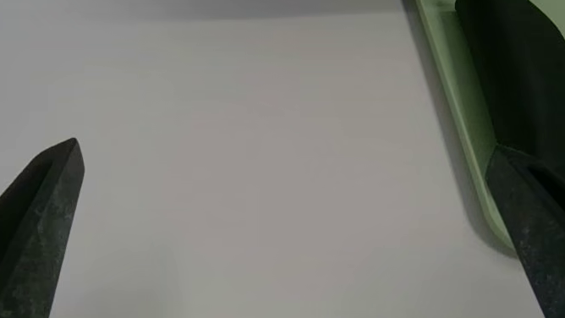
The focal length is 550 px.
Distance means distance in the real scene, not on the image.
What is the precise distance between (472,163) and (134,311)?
0.769 ft

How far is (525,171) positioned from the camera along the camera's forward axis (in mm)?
114

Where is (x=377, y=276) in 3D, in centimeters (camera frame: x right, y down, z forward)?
(5.7, 7.2, 33.4)

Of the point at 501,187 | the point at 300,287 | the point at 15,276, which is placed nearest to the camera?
the point at 15,276

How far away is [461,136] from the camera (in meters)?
0.383

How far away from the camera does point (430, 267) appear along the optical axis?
0.340 m

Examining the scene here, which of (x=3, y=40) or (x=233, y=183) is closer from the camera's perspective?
(x=233, y=183)

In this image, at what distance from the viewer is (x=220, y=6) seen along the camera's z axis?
0.446 metres

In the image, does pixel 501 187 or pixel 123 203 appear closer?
pixel 501 187

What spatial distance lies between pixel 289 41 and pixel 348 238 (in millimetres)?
169

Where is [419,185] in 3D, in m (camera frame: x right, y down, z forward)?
(0.091, 0.018, 0.370)

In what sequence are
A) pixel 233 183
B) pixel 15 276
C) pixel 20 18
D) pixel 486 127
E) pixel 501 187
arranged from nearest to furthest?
pixel 15 276
pixel 501 187
pixel 233 183
pixel 486 127
pixel 20 18

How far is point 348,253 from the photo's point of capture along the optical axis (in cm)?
34.1

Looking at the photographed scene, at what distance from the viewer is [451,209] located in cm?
36.1

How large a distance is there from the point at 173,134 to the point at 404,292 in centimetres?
18.4

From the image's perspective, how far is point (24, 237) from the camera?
0.283 feet

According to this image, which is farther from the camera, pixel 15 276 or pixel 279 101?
pixel 279 101

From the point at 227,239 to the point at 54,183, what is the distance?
24.3 cm

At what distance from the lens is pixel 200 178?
1.188ft

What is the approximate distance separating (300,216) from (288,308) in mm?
60

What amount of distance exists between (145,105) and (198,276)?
0.447ft

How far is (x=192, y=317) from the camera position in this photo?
31.2cm

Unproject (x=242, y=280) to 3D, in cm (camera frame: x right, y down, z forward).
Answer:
(-2.5, 7.3, 32.6)
